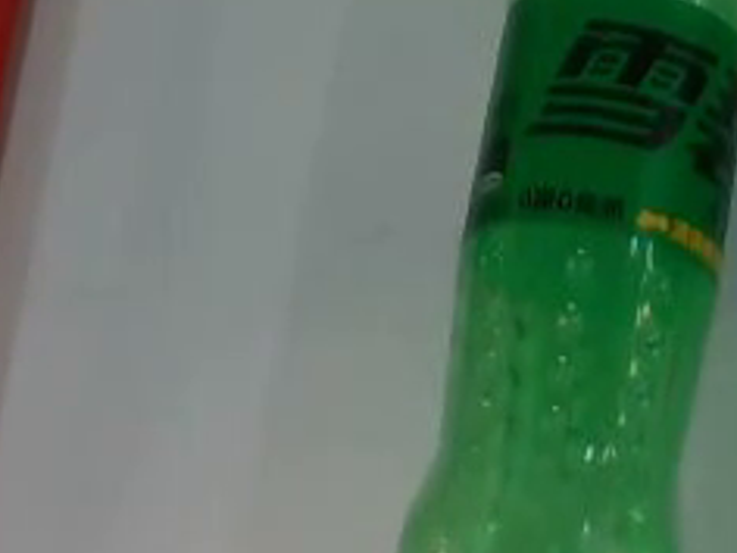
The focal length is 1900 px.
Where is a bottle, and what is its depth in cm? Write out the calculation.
Position in the image: (544, 513)
Endpoints: (473, 190), (721, 240)
Size in the image = sqrt((721 - 473)**2 + (240 - 190)**2) = 253 px
Actual size ~ 5.8 cm
Distance = focal length * actual size / size in the image = 1900 * 5.8 / 253 = 43.6 cm
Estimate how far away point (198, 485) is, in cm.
46.2
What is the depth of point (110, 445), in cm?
46.8
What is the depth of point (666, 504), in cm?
41.9
